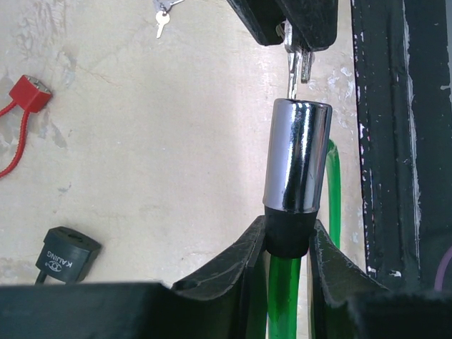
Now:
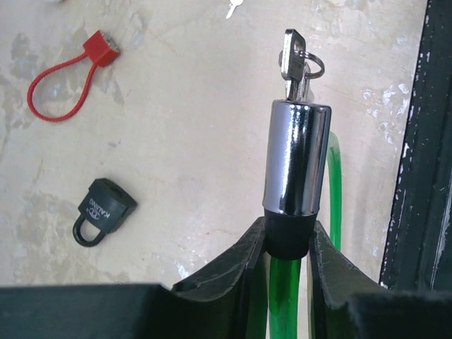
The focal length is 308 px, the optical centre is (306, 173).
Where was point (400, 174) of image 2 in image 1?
[361, 155]
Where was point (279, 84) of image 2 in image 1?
[225, 91]
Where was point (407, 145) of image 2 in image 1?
[362, 125]
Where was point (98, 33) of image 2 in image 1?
[23, 78]
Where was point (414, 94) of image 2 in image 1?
[357, 75]
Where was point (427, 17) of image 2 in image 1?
[352, 0]
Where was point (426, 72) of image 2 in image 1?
[364, 51]
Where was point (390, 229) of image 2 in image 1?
[364, 211]
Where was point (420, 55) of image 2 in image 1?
[355, 36]
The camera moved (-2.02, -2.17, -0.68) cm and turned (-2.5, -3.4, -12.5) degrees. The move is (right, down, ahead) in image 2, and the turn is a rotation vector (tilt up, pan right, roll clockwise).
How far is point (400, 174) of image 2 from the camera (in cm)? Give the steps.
Same point in image 1: (361, 155)
Lens distortion: small
Without the rotation = (361, 155) rotated by (2.5, 3.4, 12.5) degrees = (384, 156)
Shift in y = 156 - 174 = -18 px
Pixels from centre = 156 - 173 = -17 px
Depth = (focal length × move down - pixels from centre × move ahead) / shift = (308 × (-2.17) - (-17) × (-0.68)) / (-18) = (-668.36 - 11.56) / (-18) = -679.92 / (-18) = 37.8 cm
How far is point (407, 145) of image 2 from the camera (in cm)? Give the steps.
Same point in image 1: (362, 125)
Lens distortion: small
Without the rotation = (362, 125) rotated by (2.5, 3.4, 12.5) degrees = (392, 126)
Shift in y = 126 - 145 = -19 px
Pixels from centre = 126 - 173 = -47 px
Depth = (focal length × move down - pixels from centre × move ahead) / shift = (308 × (-2.17) - (-47) × (-0.68)) / (-19) = (-668.36 - 31.96) / (-19) = -700.32 / (-19) = 36.9 cm
